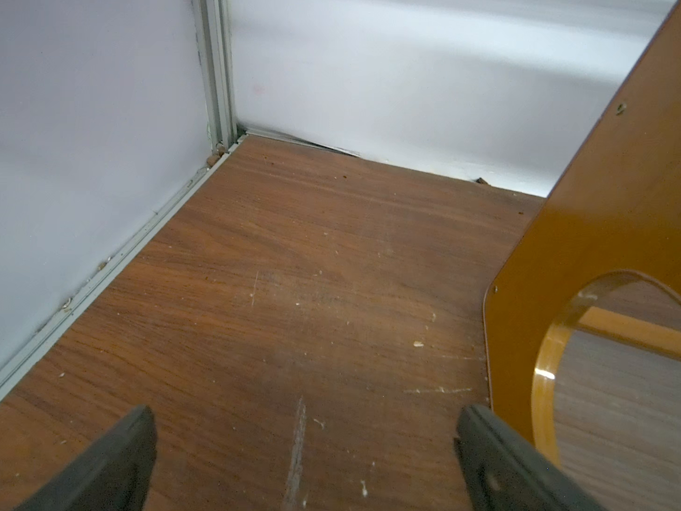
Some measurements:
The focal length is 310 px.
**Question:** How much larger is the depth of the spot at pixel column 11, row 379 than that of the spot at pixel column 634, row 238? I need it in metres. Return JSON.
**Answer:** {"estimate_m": 0.035}

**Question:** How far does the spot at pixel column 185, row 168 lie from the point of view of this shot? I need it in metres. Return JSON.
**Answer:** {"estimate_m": 0.401}

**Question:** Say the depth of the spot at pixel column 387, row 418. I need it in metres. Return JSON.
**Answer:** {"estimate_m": 0.205}

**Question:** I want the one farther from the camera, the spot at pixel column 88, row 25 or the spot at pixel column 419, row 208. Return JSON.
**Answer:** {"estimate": "spot at pixel column 419, row 208"}

